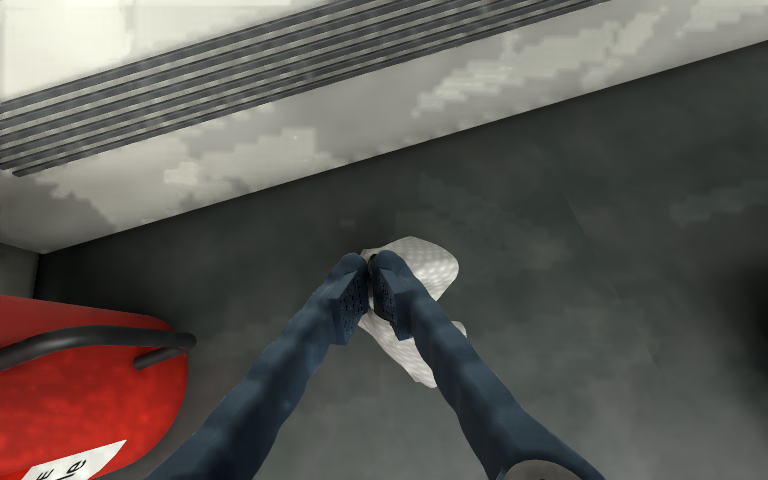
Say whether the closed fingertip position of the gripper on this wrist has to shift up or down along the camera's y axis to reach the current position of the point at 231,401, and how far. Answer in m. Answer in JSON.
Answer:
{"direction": "down", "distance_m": 0.025}

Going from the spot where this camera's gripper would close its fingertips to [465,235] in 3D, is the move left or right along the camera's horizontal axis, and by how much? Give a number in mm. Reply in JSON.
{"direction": "right", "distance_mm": 78}

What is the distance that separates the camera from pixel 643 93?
306 mm

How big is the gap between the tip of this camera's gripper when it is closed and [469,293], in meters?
0.117

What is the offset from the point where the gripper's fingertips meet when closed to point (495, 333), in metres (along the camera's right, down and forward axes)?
(0.094, 0.053, 0.072)

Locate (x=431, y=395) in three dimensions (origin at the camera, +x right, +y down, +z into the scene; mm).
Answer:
(36, 117, 237)

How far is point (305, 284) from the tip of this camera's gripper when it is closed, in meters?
0.122

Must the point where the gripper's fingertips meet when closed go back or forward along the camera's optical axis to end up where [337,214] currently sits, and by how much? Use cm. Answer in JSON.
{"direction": "forward", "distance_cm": 12.3}

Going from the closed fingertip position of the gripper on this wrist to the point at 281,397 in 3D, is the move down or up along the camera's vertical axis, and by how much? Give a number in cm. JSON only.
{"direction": "down", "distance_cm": 3.0}

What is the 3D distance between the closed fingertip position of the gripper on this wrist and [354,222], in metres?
0.125

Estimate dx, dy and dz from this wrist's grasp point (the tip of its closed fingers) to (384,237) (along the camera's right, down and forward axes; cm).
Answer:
(0.7, -2.3, 10.9)

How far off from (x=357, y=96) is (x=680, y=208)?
0.928 feet

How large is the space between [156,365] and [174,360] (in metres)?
0.019

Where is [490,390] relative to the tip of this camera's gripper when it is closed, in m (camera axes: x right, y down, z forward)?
(0.035, 0.020, -0.091)

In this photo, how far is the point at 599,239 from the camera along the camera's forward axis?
263 millimetres

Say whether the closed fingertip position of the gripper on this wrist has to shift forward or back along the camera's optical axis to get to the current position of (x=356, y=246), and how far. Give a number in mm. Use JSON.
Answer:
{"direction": "forward", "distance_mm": 109}

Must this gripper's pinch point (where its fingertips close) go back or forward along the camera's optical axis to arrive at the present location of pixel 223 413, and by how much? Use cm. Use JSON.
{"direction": "back", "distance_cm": 8.9}

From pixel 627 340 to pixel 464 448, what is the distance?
0.145 meters

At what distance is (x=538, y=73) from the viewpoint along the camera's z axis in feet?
0.877

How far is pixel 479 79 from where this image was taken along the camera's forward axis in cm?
25.6
